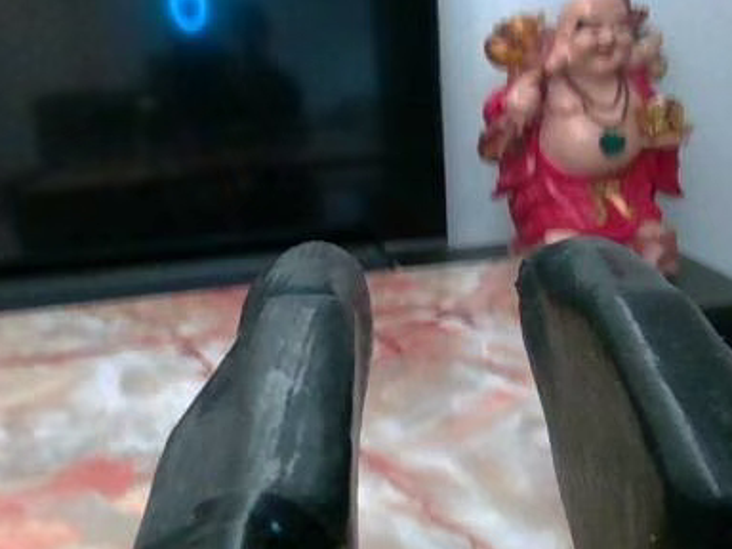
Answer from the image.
### Distance of the spot at (82,380) from the lens? No need to be exact.
65 cm.

### Distance of the spot at (483,326) from the lens? No need to be exact.
72 cm.

### Distance of the spot at (538,277) from the lens? No need to be exact.
9 cm.

### Distance of the spot at (500,435) from the lens? No need to be exact.
51 cm.

### Distance of the spot at (170,483) from the lens? No need to be exact.
6 cm.

### Distance of the spot at (326,387) from the lens? No need to be exact.
7 cm.

